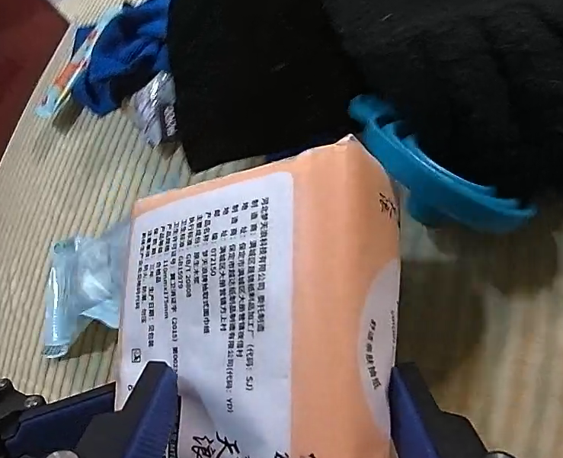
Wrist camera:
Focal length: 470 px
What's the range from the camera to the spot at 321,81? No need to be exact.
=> 0.18 meters.
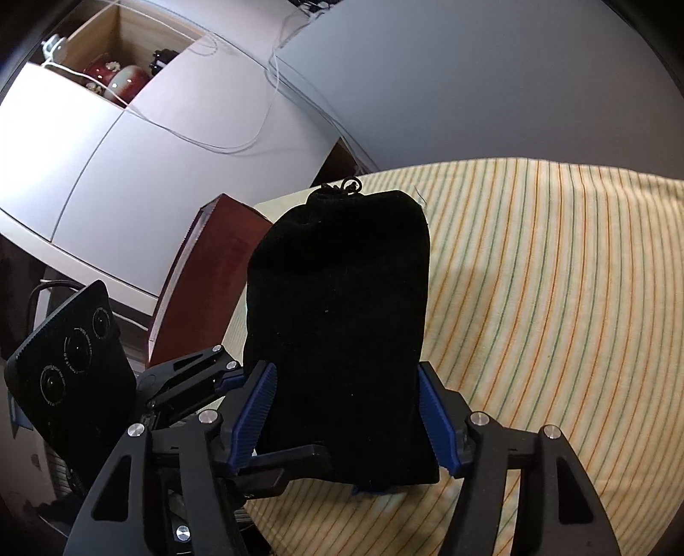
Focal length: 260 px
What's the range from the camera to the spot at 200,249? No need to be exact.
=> 0.33 meters.
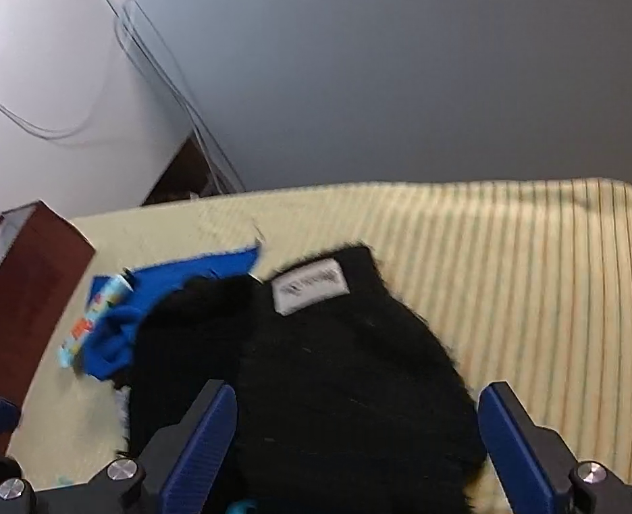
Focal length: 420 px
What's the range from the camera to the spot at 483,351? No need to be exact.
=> 0.21 meters.
